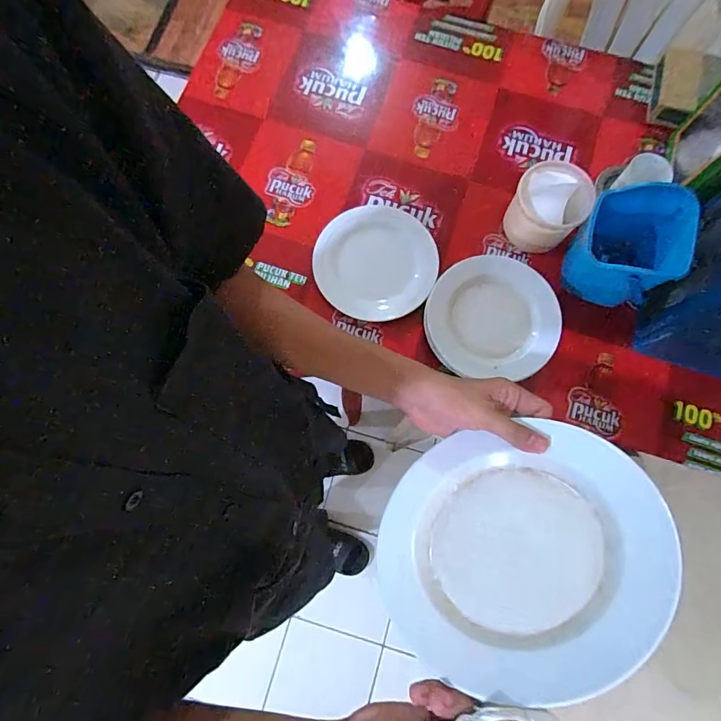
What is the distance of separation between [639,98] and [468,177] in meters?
0.424

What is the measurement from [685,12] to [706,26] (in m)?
0.056

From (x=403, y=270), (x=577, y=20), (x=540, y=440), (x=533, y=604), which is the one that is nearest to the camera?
(x=533, y=604)

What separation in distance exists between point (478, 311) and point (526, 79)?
0.580 metres

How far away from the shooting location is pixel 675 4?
968mm

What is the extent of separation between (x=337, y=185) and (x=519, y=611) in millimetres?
788

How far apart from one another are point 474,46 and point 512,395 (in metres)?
0.875

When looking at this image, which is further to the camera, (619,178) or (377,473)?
(377,473)

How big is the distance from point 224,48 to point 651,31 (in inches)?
39.97

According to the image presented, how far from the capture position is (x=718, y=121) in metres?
0.812

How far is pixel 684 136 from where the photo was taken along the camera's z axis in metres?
0.868

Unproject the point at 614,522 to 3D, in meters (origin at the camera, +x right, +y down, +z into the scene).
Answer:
(0.192, 0.122, 0.324)

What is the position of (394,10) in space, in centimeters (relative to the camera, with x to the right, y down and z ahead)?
(7.5, -76.9, 94.0)

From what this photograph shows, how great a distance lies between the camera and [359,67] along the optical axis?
909 mm

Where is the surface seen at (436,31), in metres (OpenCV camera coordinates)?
(0.166, -0.721, 0.939)

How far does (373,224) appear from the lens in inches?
31.28

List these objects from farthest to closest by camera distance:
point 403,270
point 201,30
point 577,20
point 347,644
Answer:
point 201,30, point 347,644, point 577,20, point 403,270

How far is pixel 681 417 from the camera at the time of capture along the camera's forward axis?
747 mm

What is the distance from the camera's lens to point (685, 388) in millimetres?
756

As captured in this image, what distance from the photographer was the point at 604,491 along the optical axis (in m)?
0.339

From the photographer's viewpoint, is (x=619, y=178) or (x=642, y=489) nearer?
(x=642, y=489)

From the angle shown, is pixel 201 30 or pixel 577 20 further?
pixel 201 30

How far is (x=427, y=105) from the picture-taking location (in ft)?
2.905
